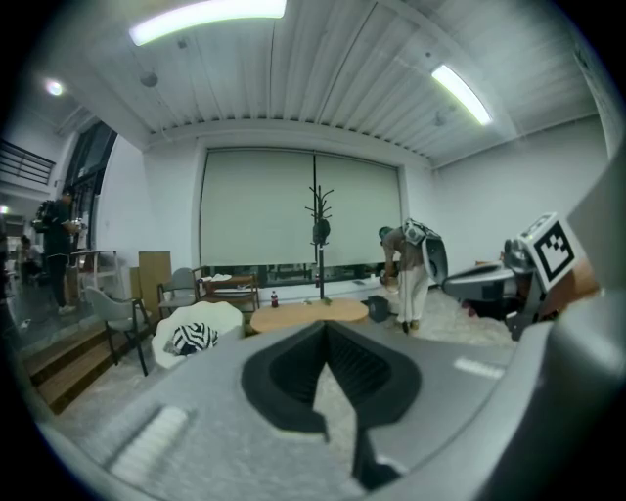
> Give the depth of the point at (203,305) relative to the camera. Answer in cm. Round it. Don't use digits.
One hundred twenty centimetres.
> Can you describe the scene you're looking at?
I'm looking through a wide fisheye view at a white-walled room with a ribbed ceiling and bright strip lights. There are chairs, a light wooden table, a coat stand and a white seat with a black-and-white striped item on it. One person is bending over on the right, and another is standing on the left, with my gripper in the foreground.
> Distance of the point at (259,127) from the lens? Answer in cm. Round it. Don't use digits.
One hundred fifty-nine centimetres.
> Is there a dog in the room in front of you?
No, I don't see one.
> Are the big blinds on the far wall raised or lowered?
Mostly lowered
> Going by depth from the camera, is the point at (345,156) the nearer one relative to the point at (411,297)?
No.
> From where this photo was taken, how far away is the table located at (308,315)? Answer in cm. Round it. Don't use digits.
One hundred eleven centimetres.
